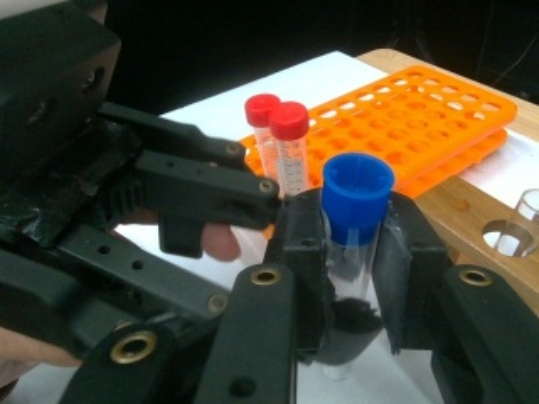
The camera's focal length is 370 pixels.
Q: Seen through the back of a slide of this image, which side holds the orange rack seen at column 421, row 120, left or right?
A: left
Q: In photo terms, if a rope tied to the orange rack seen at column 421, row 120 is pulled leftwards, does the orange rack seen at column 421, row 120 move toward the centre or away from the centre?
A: toward the centre
